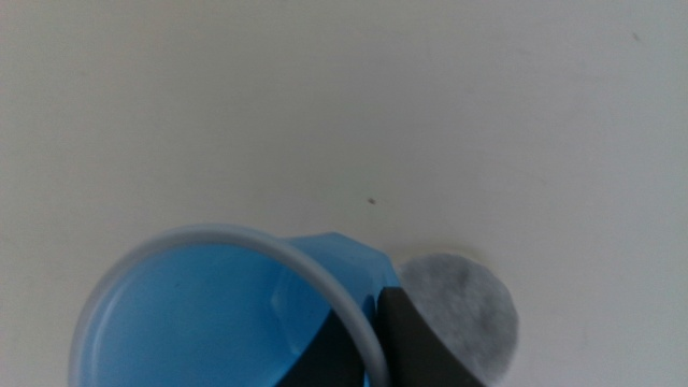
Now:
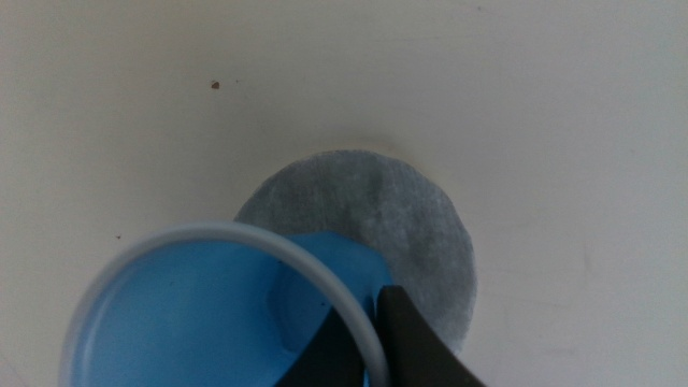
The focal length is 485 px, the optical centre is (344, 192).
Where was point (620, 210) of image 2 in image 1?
[609, 312]
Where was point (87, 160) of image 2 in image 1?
[283, 232]
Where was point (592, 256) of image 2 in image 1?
[590, 338]
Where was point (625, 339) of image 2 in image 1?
out of view
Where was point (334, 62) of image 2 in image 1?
[445, 195]
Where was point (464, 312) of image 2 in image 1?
[509, 361]
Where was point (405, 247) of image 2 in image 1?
[478, 317]
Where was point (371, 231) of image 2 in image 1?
[458, 304]
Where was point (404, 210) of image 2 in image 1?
[480, 294]
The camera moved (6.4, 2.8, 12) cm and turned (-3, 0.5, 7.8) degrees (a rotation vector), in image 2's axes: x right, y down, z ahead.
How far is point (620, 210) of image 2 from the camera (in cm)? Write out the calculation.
Match in image 1: (609, 312)
Lens distortion: small
With the camera's turn undone = (609, 312) rotated by (3, -0.5, -7.8) degrees = (613, 249)
Parallax in y = 249 − 210 = 39 px
Pixels from centre = 249 − 192 = 57 px
Depth = (focal length × move down − pixels from centre × move ahead) / parallax = (485 × 2.8 − 57 × 12) / 39 = (1358 − 684) / 39 = 674 / 39 = 17.3 cm
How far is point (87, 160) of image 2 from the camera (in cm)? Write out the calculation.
Match in image 1: (283, 232)
Lens distortion: small
With the camera's turn undone = (283, 232) rotated by (3, -0.5, -7.8) degrees = (283, 215)
Parallax in x = 283 − 87 = 196 px
Pixels from centre = 283 − 344 = -61 px
Depth = (focal length × move right − pixels from centre × move ahead) / parallax = (485 × 6.4 − (-61) × 12) / 196 = (3104 − (-732)) / 196 = 3836 / 196 = 19.6 cm
